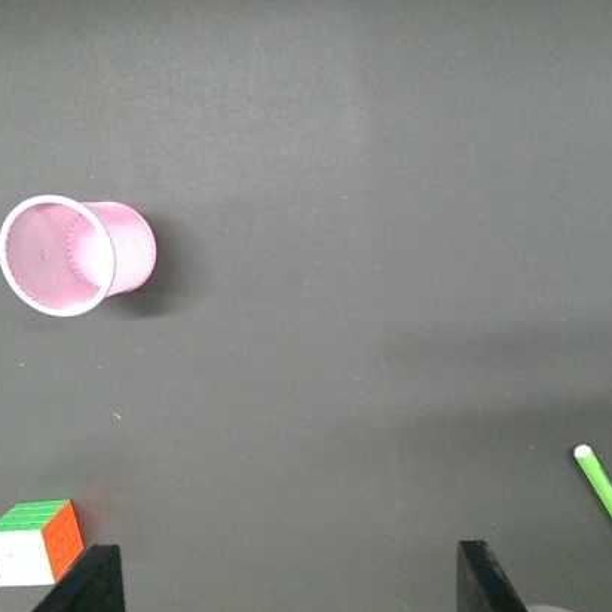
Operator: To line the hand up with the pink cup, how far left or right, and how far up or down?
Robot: left: 8.5 inches, up: 5.0 inches
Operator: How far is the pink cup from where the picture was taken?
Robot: 20.1 inches
